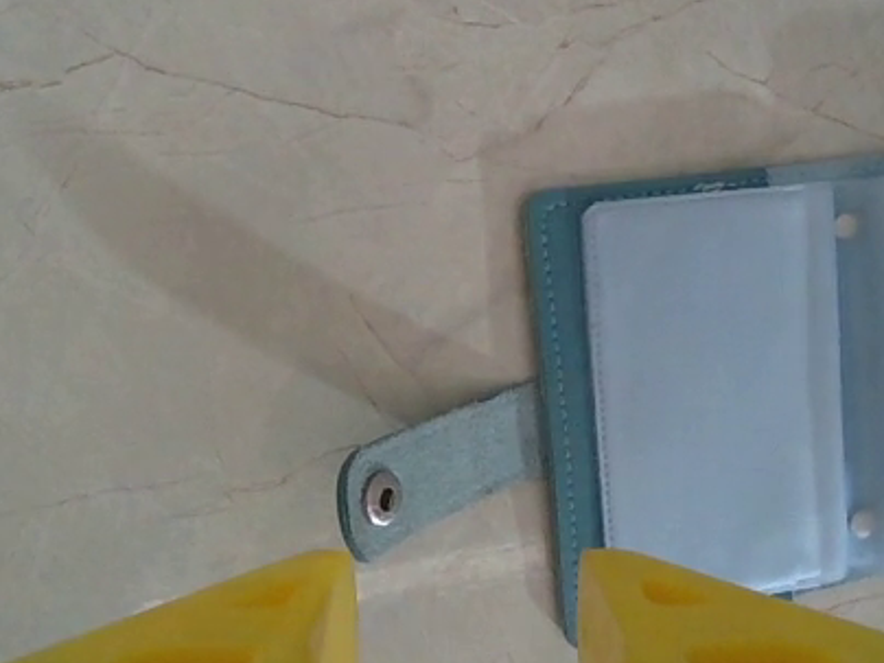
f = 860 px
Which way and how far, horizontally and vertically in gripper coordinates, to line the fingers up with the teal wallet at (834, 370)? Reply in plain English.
To center the teal wallet at (834, 370) on the tool axis, the gripper moves 85 mm right and 34 mm down.
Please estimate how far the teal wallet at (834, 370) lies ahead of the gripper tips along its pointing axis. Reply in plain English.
The along-axis distance from the fingertips to the teal wallet works out to 97 mm.
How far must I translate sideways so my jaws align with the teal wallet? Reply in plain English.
Relative to the jaws, the side-to-side position of the teal wallet is 85 mm right.
